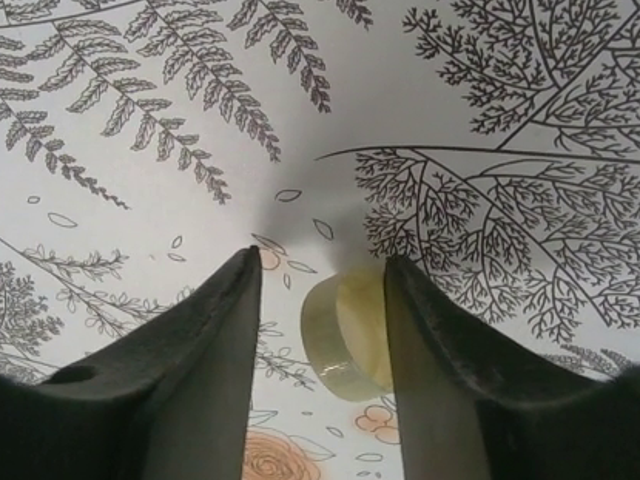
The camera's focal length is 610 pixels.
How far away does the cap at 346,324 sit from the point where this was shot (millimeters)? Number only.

141

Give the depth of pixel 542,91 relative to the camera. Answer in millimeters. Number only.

116

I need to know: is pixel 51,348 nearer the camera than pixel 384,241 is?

No.

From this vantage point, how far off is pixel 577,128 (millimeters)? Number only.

119

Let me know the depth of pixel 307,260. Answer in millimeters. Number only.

156

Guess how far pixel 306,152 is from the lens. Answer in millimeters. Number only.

137

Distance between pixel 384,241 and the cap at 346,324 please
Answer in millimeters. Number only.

22

